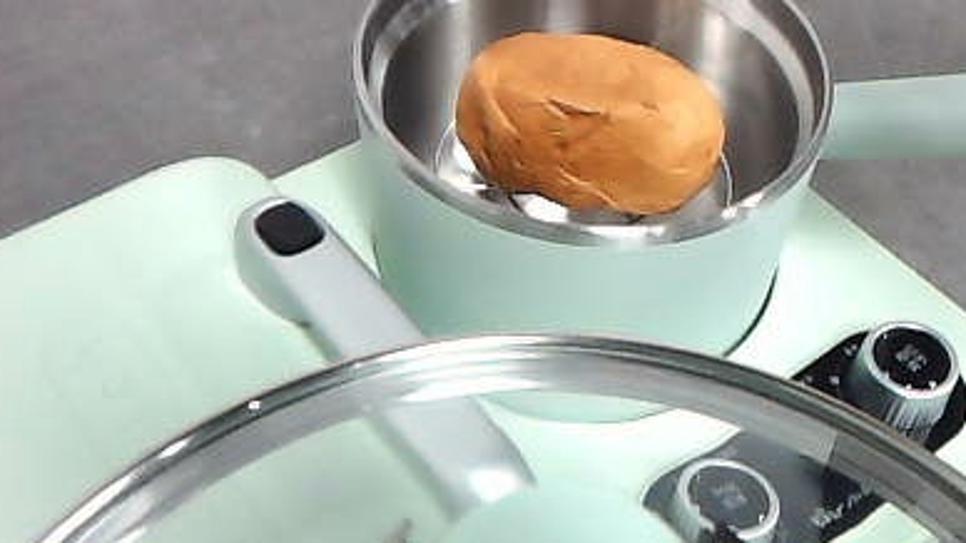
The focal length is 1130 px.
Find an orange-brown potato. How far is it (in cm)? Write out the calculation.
Pixel: (591, 120)
Edges: (460, 97), (723, 150)
Size in the image = sqrt((723 - 460)^2 + (150 - 97)^2) = 268 px
Physical size: about 8.7 cm
Depth = focal length * physical size / size in the image = 1130 * 8.7 / 268 = 36.7 cm
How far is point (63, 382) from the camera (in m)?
0.342
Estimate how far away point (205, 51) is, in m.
0.575
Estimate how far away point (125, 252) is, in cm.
37.6
